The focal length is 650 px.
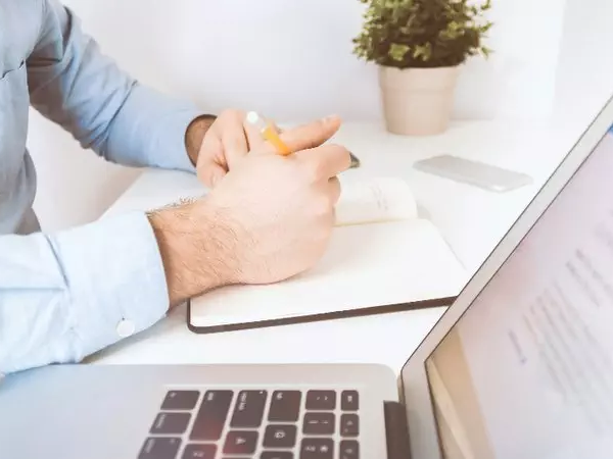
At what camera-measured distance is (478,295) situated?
381 mm

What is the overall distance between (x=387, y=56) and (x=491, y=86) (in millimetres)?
245

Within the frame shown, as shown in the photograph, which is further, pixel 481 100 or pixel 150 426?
pixel 481 100

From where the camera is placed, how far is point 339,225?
24.7 inches

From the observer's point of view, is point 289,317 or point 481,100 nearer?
point 289,317

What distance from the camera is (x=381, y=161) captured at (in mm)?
864

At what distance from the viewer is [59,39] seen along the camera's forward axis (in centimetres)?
85

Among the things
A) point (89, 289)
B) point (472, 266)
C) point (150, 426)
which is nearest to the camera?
point (150, 426)

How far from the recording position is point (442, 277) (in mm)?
505

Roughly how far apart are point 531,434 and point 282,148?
1.16ft

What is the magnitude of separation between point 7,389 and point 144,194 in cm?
40

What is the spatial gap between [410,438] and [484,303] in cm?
9

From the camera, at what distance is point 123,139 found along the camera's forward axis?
0.89 m

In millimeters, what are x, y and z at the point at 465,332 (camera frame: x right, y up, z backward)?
(92, -59, -371)

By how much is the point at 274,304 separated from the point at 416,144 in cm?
51

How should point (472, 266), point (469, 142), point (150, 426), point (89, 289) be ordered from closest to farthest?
point (150, 426)
point (89, 289)
point (472, 266)
point (469, 142)

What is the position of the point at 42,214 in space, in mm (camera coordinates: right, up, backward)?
(-477, 27, -1176)

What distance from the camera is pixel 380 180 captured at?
691mm

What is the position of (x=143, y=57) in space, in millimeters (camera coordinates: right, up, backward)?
(-276, 292, -1100)

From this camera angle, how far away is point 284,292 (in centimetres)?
51

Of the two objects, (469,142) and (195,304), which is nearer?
(195,304)

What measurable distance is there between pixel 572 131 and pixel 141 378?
0.78 metres

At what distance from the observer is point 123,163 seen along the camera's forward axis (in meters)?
0.93
